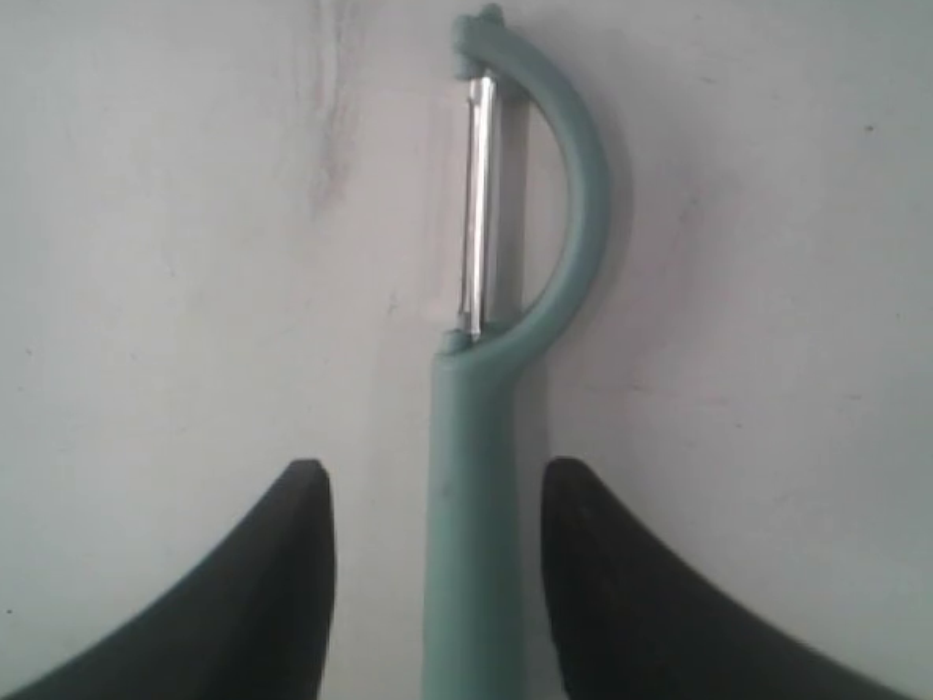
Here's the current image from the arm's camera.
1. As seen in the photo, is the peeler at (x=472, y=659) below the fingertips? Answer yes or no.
yes
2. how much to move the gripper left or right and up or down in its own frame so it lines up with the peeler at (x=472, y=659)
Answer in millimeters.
right by 8 mm / down by 49 mm
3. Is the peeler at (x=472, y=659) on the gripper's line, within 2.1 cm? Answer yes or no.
no
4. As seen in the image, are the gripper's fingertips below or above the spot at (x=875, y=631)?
above
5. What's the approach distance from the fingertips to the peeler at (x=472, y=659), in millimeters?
29 mm
